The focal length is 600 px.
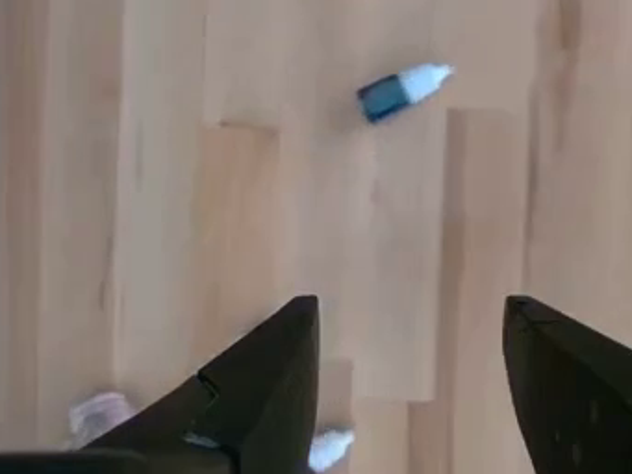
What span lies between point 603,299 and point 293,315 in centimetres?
25.4

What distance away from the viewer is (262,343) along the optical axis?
0.086 m

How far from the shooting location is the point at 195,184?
1.095 feet

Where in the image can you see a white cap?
(425,80)

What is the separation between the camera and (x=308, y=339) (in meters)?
0.092

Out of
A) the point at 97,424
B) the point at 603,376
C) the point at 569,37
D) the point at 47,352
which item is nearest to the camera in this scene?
the point at 603,376

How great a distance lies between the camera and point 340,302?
0.324 metres

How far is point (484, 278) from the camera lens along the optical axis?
1.018ft

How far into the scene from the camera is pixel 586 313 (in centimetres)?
30.3

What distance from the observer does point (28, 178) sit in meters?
0.349

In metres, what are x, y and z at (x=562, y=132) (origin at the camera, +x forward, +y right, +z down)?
(0.301, 0.127, -0.054)

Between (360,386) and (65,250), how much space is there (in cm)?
17.9

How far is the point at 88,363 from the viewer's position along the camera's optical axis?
0.348 metres

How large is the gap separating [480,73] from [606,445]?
26.2 cm

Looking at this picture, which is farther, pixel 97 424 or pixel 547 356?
pixel 97 424

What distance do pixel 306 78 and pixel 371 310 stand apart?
0.128 metres

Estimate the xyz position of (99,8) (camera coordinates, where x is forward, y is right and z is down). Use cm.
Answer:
(33.8, -11.9, -12.6)

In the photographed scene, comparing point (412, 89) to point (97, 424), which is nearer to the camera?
point (412, 89)
